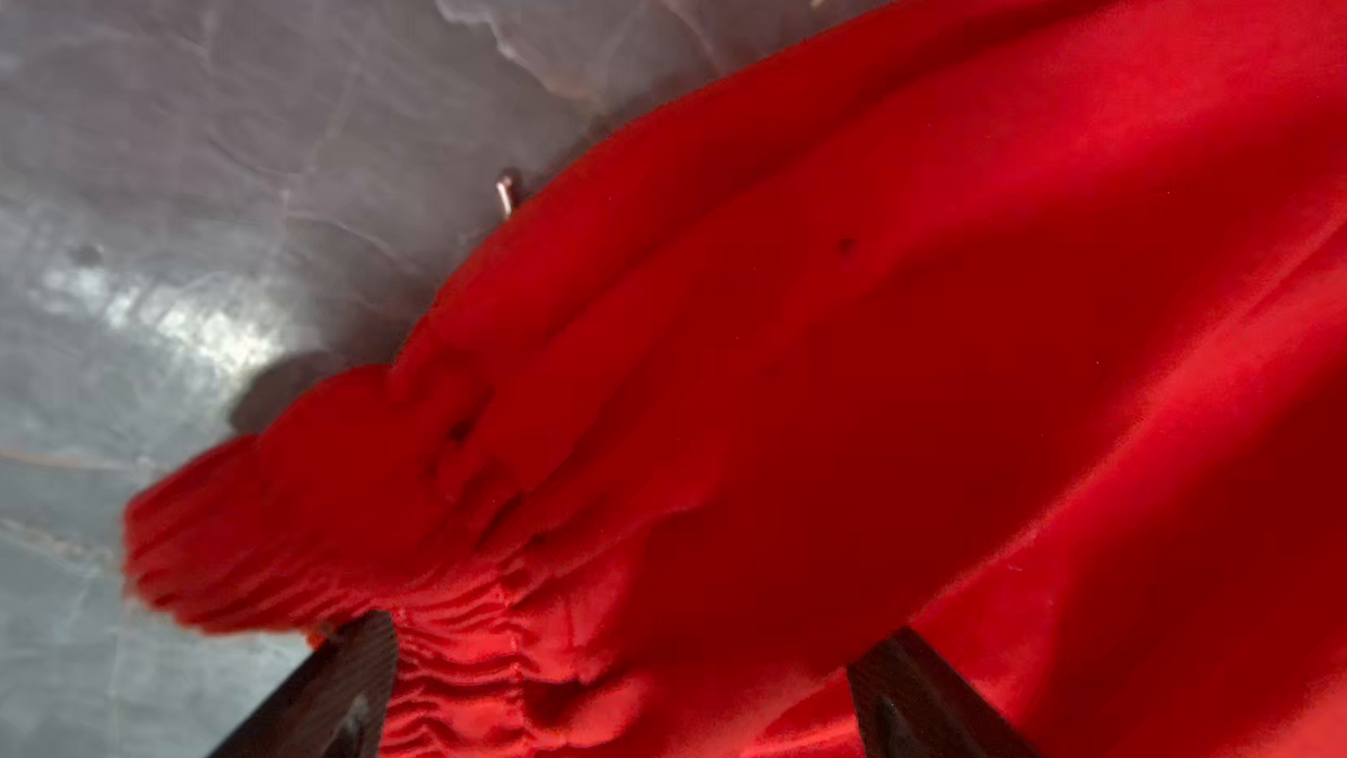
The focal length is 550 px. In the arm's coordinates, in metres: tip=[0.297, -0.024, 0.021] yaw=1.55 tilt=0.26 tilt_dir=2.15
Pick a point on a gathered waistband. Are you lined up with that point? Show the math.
Gathered waistband: pixel (461, 673)
Spot straight below the gripper: (614, 631)
Offset right in the picture ≈ -0.025 m
Offset up in the picture ≈ 0.001 m
Picture right, in the arm's axes = (cos(yaw), sin(yaw)) = (cos(1.55), sin(1.55)) = (0.021, 1.000)
Picture up, in the arm's axes = (-sin(yaw), cos(yaw)) = (-1.000, 0.021)
Move = offset right × picture right + offset up × picture up = -0.025 × (0.021, 1.000) + 0.001 × (-1.000, 0.021) = (-0.002, -0.025) m
New position = tip + move = (0.297, -0.024) + (-0.002, -0.025) = (0.295, -0.049) m
Length of the move = √((-0.002)² + (-0.025)²) = 0.025 m
Lined up (within 0.02 m)? 0.025 ≥ 0.02, so no
